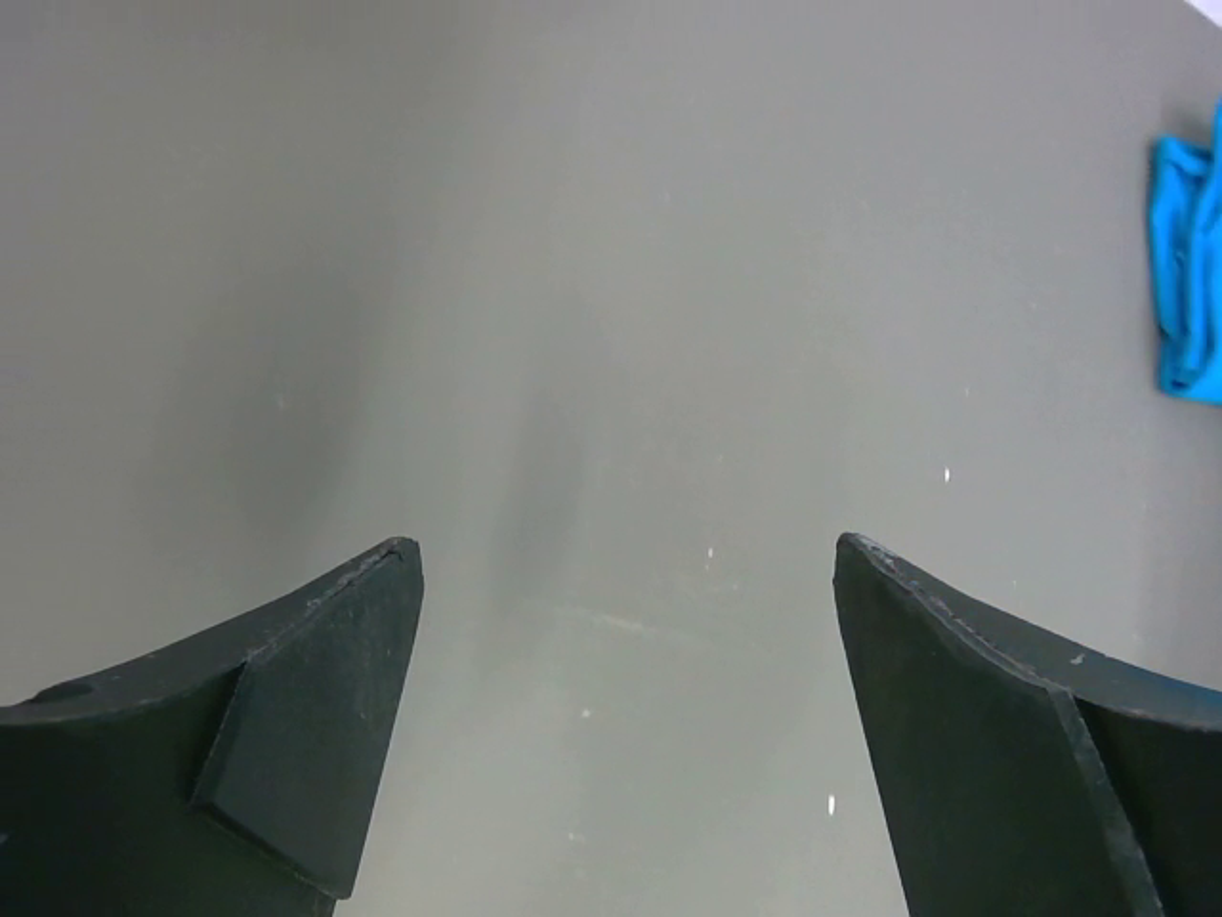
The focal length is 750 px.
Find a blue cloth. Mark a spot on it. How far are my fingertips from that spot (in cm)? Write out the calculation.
Where the fingertips would meet: pixel (625, 556), depth ≈ 14.9 cm
Blue cloth: pixel (1186, 182), depth ≈ 50.6 cm
Forward = object depth - fingertip depth = 50.6 - 14.9 = 35.7 cm
Right of the fingertips ≈ 38.8 cm
Down from the fingertips ≈ -21.0 cm
Straight-line distance = √(forward² + right² + down²) = √(35.7² + 38.8² + (-21.0)²) = 56.8 cm
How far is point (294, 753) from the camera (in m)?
0.094
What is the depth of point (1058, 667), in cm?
8.2
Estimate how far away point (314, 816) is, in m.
0.099
